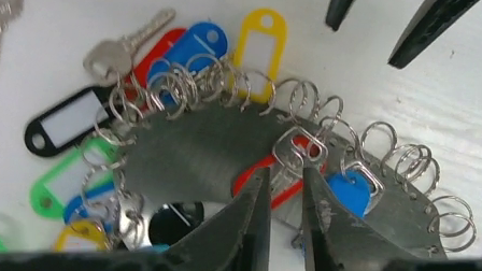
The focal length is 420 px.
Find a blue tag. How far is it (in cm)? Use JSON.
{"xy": [353, 189], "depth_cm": 19.9}
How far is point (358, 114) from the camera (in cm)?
21.6
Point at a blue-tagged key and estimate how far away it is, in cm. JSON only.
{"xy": [204, 39], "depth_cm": 21.3}
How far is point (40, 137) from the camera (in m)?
0.207
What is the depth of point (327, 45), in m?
0.220
